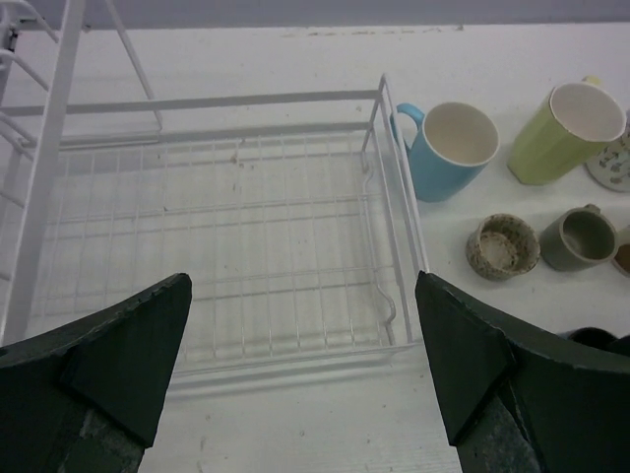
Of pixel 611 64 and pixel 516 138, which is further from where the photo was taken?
pixel 611 64

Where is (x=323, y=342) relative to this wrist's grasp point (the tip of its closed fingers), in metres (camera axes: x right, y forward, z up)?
(0.010, 0.257, -0.084)

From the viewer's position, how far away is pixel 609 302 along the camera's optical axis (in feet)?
1.452

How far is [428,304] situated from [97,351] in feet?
0.319

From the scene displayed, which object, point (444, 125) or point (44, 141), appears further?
point (444, 125)

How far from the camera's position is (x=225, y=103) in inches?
15.46

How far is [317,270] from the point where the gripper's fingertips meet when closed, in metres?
0.284

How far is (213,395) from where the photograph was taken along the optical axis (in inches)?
14.89

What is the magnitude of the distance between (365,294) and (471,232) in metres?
0.155

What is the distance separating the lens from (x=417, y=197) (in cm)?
47.3

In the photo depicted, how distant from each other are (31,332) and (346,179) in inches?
15.06

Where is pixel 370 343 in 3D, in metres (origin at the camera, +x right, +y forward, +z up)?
(0.053, 0.408, -0.110)

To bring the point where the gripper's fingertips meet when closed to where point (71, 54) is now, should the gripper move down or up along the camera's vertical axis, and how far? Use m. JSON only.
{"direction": "up", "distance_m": 0.140}

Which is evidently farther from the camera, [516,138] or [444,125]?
[516,138]

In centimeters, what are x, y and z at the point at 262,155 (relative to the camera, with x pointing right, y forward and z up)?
(-7.5, 48.8, 10.7)

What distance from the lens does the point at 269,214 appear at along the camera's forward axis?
45.8cm

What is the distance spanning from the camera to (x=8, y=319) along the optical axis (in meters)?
0.171

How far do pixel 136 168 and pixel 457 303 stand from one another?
0.462 m

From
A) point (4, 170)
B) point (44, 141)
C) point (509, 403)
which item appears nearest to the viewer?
point (509, 403)

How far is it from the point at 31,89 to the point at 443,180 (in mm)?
540

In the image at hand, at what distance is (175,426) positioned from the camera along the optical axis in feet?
1.200

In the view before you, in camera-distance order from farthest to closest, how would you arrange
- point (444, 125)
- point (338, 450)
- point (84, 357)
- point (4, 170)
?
point (4, 170), point (444, 125), point (338, 450), point (84, 357)

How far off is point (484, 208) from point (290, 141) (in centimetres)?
26.1

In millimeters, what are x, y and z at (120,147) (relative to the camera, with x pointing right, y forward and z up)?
(-226, 429, 104)

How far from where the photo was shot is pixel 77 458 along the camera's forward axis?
9.0cm

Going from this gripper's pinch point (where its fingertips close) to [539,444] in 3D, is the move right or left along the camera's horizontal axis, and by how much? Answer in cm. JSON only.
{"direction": "right", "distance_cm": 4.3}

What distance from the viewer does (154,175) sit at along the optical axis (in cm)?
46.7
